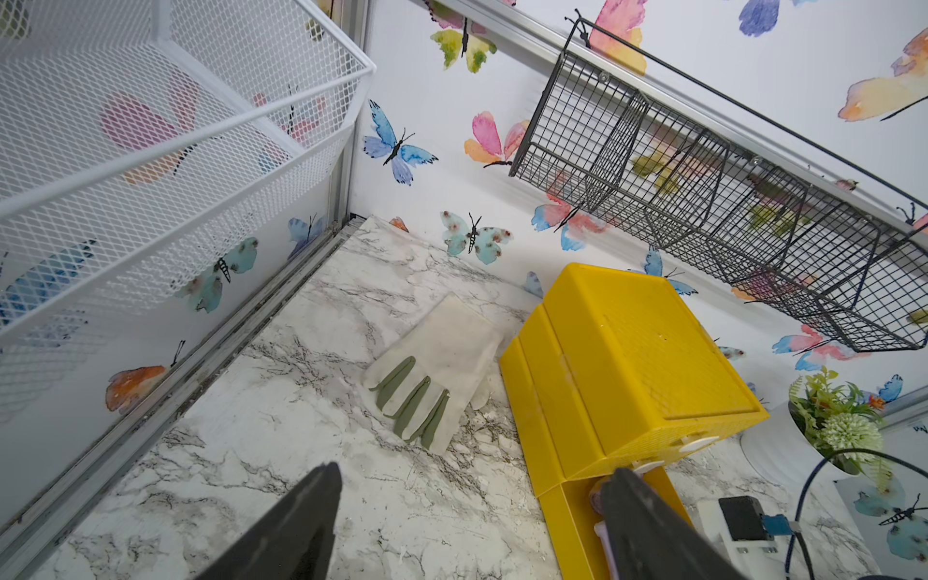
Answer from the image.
To be in line with the glove, the fingertips should slide 6.6 centimeters left.
